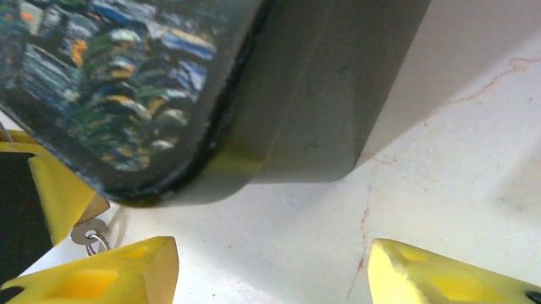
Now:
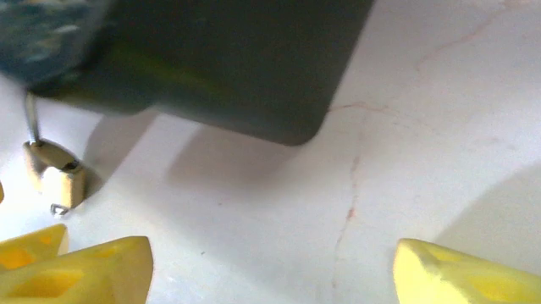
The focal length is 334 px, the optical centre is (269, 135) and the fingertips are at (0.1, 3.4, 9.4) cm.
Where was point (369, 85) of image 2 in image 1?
[379, 137]
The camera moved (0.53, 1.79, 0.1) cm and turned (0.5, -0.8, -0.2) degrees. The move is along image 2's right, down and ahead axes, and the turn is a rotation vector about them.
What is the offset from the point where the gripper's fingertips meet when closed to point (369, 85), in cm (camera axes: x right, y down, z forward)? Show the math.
Match in image 1: (379, 137)
Lens distortion: small
Corrected for the turn = (379, 137) rotated by (-0.5, 0.8, 0.2) degrees = (384, 140)
Disparity in y = 140 - 85 = 55 px
Pixels from centre = 140 - 135 = 5 px
Depth = (focal length * move down - pixels from centre * move ahead) / disparity = (334 * 1.79 - 5 * 0.1) / 55 = (597.86 - 0.5) / 55 = 597.36 / 55 = 10.9 cm
Right of the camera = (x - centre x) * depth / focal length = (369 - 269) * 10.9 / 334 = 3.3 cm
Down from the camera = (y - centre y) * depth / focal length = (85 - 135) * 10.9 / 334 = -1.6 cm
From the fingertips = (right, down, depth) - fingertips = (3.3, -1.6, 10.9) - (0.1, 3.4, 9.4) = (3.2, -5.0, 1.5) cm
Between the fingers? no
